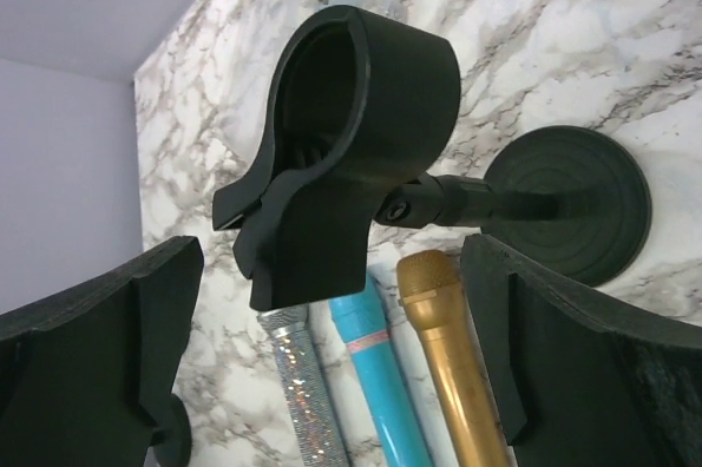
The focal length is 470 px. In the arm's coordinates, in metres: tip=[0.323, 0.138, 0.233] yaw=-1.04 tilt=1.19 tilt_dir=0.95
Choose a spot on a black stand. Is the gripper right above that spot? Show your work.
Black stand: pixel (563, 196)
Going straight down, the gripper lands at: (334, 247)
Gap right in the picture: about -0.002 m
Gap up in the picture: about 0.032 m
Picture right, in the arm's axes = (cos(yaw), sin(yaw)) = (cos(-1.04), sin(-1.04)) = (0.506, -0.862)
Picture up, in the arm's axes = (-sin(yaw), cos(yaw)) = (0.862, 0.506)
Move = gap right * picture right + gap up * picture up = -0.002 * (0.506, -0.862) + 0.032 * (0.862, 0.506) = (0.027, 0.018) m
New position = tip + move = (0.323, 0.138) + (0.027, 0.018) = (0.350, 0.156) m
Length of the move = sqrt(0.027^2 + 0.018^2) = 0.032 m
Lined up (within 0.02 m)? 0.032 >= 0.02, so no
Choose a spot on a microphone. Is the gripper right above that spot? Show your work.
Microphone: pixel (359, 316)
Going straight down, the gripper lands at: (334, 247)
Gap right in the picture: about -0.163 m, ignoring height (the point only appears right of the landing spot because of the viewpoint)
Gap up in the picture: about -0.055 m
Picture right, in the arm's axes = (cos(yaw), sin(yaw)) = (cos(-1.04), sin(-1.04)) = (0.506, -0.862)
Picture up, in the arm's axes = (-sin(yaw), cos(yaw)) = (0.862, 0.506)
Move = gap right * picture right + gap up * picture up = -0.163 * (0.506, -0.862) + (-0.055) * (0.862, 0.506) = (-0.130, 0.113) m
New position = tip + move = (0.323, 0.138) + (-0.130, 0.113) = (0.193, 0.251) m
Length of the move = sqrt((-0.130)^2 + 0.113^2) = 0.172 m
Lined up (within 0.02 m)? 0.172 >= 0.02, so no
